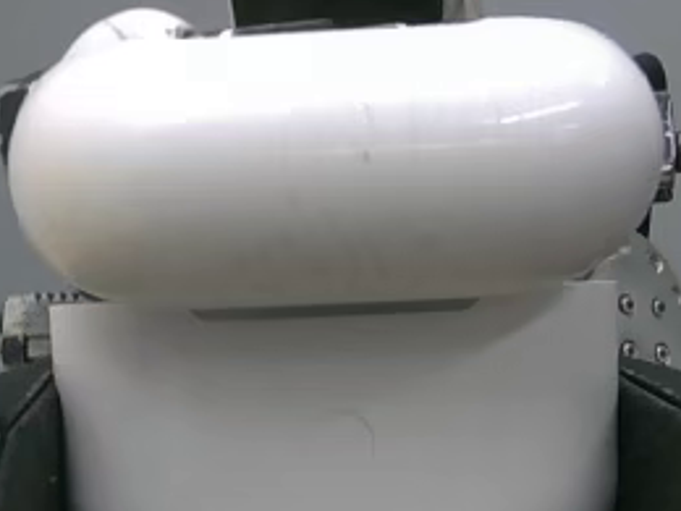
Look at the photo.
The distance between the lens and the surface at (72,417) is 89 millimeters.
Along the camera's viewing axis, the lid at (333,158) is 74 millimeters out.
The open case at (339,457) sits 88 millimeters from the camera.
